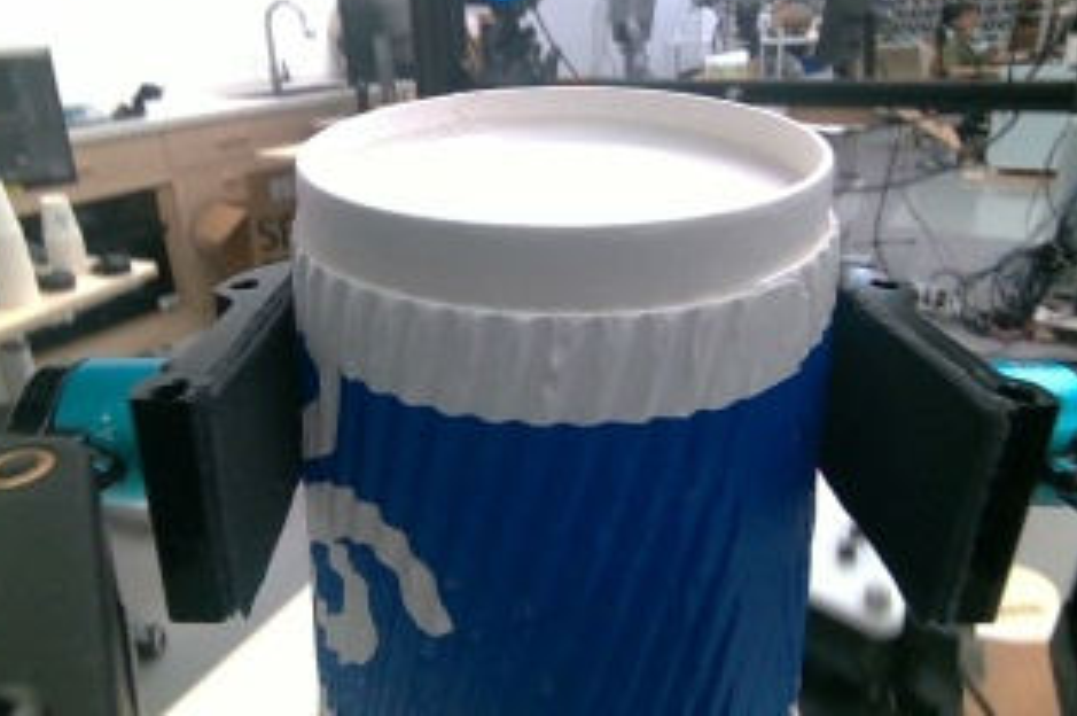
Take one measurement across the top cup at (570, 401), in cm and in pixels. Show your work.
True span: about 5.7 cm
Edges: (307, 401), (820, 401)
Apparent span = 820 - 307 = 513 px
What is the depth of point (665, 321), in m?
0.068
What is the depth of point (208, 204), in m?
2.850
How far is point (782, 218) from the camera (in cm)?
7.2
